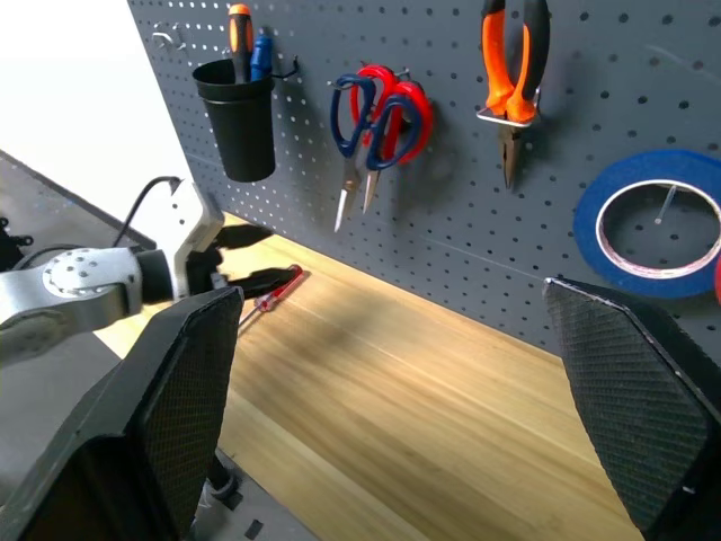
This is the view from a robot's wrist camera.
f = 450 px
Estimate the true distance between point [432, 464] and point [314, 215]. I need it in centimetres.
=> 38.4 cm
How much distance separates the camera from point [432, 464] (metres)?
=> 0.415 m
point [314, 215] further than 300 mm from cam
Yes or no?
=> Yes
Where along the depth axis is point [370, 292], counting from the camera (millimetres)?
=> 597 mm
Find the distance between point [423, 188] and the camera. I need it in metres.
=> 0.491 m
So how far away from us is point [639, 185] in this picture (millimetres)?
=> 321 mm
